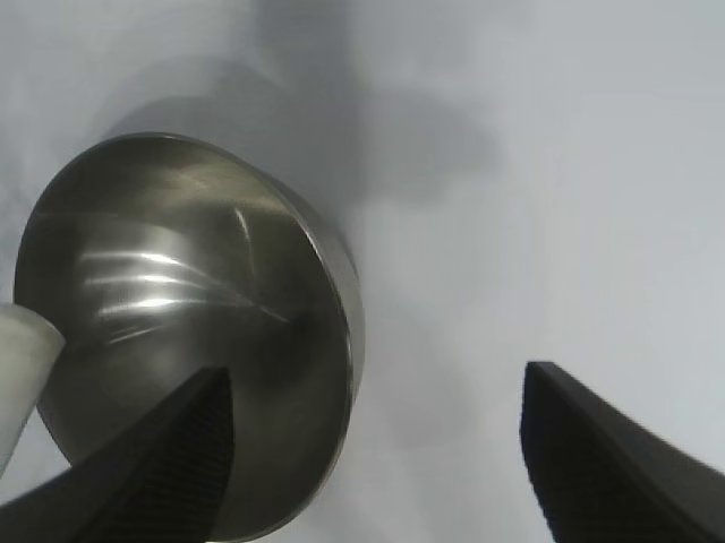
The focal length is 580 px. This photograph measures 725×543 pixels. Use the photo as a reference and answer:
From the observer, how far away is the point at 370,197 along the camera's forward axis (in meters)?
0.33

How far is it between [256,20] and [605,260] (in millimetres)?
234

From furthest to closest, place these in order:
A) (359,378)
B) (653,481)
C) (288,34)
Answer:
(288,34) > (359,378) > (653,481)

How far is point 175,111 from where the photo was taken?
35.9cm

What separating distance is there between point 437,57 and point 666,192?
0.13 metres

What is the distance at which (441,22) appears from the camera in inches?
12.14

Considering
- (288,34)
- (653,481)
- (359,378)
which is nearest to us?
(653,481)

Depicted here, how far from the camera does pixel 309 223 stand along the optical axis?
25.6cm

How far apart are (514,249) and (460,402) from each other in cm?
9.0

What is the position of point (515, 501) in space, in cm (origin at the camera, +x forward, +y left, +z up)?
(31.8, -8.1, -13.2)

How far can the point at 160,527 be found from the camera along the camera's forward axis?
0.09 m

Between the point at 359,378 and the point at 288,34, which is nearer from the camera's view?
the point at 359,378

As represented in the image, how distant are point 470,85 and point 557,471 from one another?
9.52 inches

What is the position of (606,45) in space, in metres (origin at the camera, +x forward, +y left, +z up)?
(0.286, -0.117, 0.104)

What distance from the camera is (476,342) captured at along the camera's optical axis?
0.32 m

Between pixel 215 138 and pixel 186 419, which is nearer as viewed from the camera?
pixel 186 419

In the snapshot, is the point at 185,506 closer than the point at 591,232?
Yes

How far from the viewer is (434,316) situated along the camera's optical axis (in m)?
0.32

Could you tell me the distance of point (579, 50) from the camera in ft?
0.95

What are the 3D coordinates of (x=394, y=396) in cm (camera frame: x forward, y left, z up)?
(33.3, -1.6, -7.9)

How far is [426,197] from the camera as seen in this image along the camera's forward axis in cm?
31.9

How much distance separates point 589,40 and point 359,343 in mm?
187

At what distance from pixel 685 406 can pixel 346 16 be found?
269 mm
